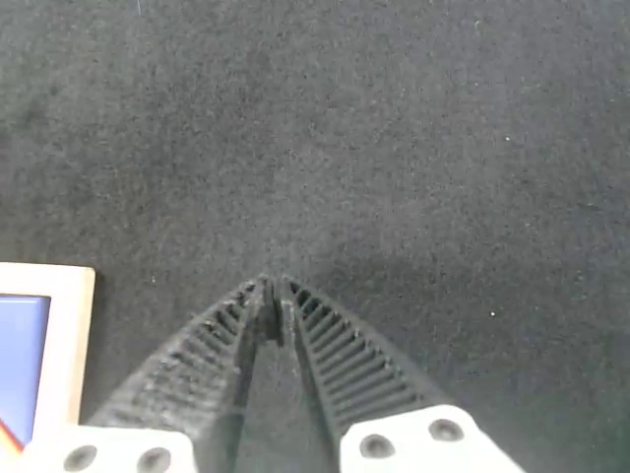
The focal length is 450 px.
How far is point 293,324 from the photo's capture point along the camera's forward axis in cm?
11.3

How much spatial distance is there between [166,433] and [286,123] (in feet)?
0.387

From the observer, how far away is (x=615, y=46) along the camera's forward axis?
0.168 m

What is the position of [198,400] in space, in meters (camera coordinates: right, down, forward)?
(-0.021, 0.032, 0.084)

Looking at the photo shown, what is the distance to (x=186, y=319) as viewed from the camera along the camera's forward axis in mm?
157

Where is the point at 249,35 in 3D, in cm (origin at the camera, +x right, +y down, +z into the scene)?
(-2.3, -7.4, 17.1)

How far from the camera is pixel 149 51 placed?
171 millimetres

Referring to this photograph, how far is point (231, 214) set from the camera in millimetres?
161

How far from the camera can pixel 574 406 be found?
0.492 feet

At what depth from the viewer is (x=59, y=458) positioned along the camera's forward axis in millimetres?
72

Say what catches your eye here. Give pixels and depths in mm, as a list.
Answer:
- black table (395, 118): 165 mm

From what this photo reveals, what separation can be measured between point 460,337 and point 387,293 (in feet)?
0.094

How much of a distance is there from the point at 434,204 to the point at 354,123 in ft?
0.136

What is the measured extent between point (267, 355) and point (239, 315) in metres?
0.048

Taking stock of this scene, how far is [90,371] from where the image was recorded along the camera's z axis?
0.154m
